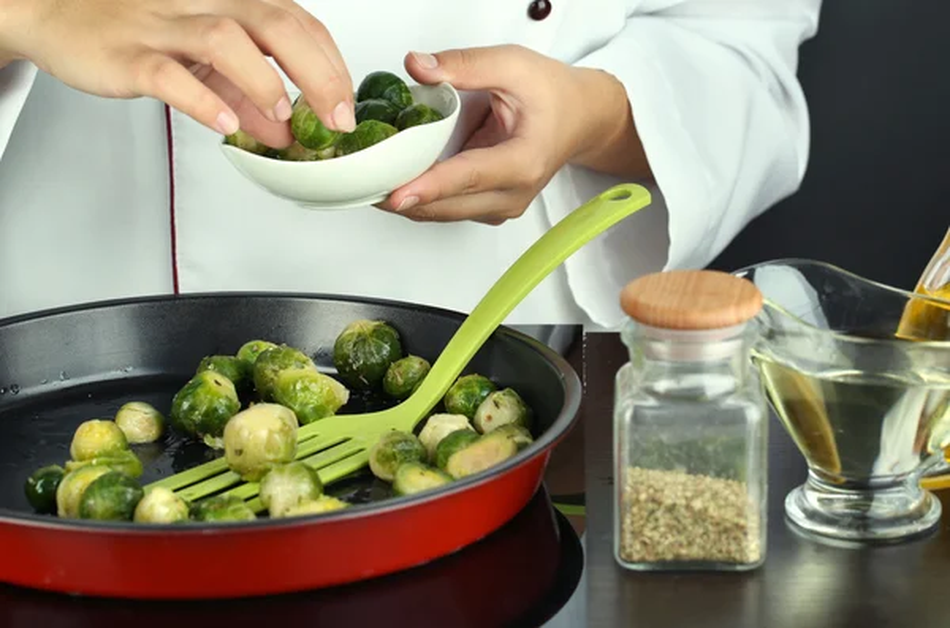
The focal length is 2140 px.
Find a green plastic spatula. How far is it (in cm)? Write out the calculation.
Location: (501, 299)
Endpoints: (187, 499), (648, 195)
Size in the image = sqrt((648 - 187)^2 + (499 - 195)^2) = 552 px
Real size ≈ 23.4 cm
Depth = focal length * real size / size in the image = 2140 * 23.4 / 552 = 90.7 cm
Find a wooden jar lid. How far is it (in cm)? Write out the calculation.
Location: (691, 299)
Endpoints: (621, 299), (760, 299)
Size in the image = 760 - 621 = 139 px
Real size ≈ 4.9 cm
Depth = focal length * real size / size in the image = 2140 * 4.9 / 139 = 75.4 cm
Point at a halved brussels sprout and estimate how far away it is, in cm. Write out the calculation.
Location: (260, 440)
Endpoints: (231, 470), (290, 410)
Size in the image = sqrt((290 - 231)^2 + (470 - 410)^2) = 84 px
Real size ≈ 3.3 cm
Depth = focal length * real size / size in the image = 2140 * 3.3 / 84 = 84.1 cm
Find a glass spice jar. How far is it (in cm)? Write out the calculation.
Location: (691, 426)
Endpoints: (691, 271), (691, 568)
Size in the image = 568 - 271 = 297 px
Real size ≈ 10.7 cm
Depth = focal length * real size / size in the image = 2140 * 10.7 / 297 = 77.1 cm
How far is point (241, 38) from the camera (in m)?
0.854
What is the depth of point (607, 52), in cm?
114.1
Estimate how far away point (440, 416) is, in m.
0.876
